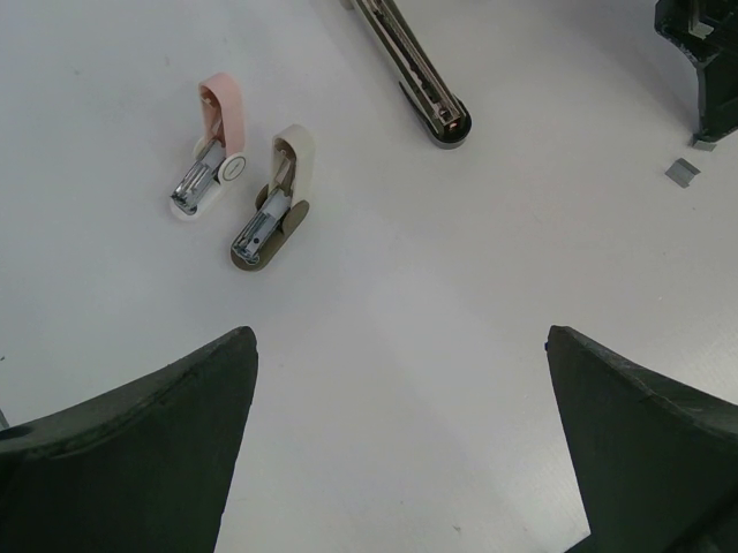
Compared with the spot at pixel (166, 377), is the spot at pixel (277, 319) closer to the camera? Return a boolean.

False

Could you work out the distance between the spot at pixel (501, 108) and the spot at pixel (166, 377)?

Close to 31.3 cm.

Estimate the distance from the camera to the spot at pixel (266, 66).

It's about 37.9 cm away.

Please report the distance between the lens and the spot at pixel (286, 377).

35.1 cm.

At what distance from the camera does the spot at pixel (367, 520) appear?

The camera is 33.2 cm from the spot at pixel (367, 520).

Is the spot at pixel (125, 221) less than 80 cm out from the lens? Return a boolean.

True

